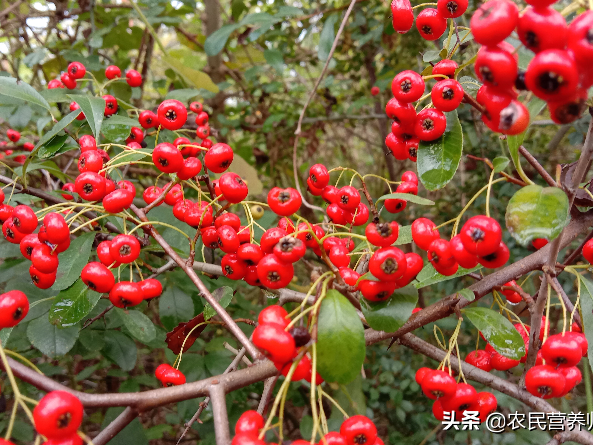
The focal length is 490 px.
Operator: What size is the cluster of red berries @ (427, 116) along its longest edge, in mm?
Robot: I'd say 23 millimeters.
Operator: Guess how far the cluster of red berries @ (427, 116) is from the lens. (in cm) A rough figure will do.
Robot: 11 centimeters from the camera.
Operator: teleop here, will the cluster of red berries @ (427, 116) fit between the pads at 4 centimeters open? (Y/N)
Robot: Y
